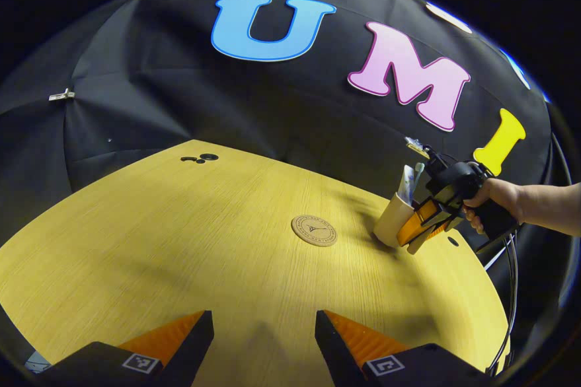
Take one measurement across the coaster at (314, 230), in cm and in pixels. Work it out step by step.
Actual span ≈ 9.2 cm
Opposite edges: (290, 222), (336, 238)
Span in pixels = √((336 − 290)² + (238 − 222)²) = 49 px
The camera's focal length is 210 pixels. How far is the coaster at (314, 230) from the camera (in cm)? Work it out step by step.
Depth = focal length × actual span / span in pixels = 210 × 9.2 / 49 = 39.4 cm
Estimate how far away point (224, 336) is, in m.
0.181
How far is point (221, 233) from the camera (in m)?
0.311
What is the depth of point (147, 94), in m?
0.451
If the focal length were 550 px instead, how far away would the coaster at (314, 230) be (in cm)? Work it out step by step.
Depth = focal length × actual span / span in pixels = 550 × 9.2 / 49 = 103.3 cm
